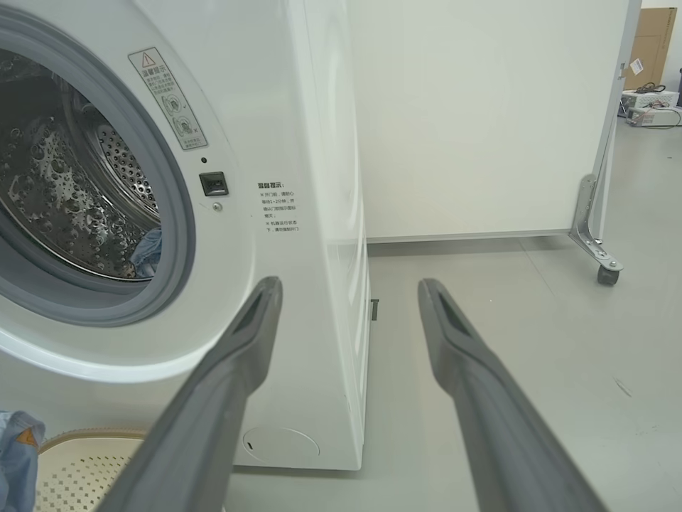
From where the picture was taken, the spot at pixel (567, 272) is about 938 mm away.
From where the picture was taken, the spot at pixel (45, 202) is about 572 mm away.
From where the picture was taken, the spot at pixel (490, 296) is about 885 mm away.
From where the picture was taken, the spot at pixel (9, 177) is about 512 mm away.
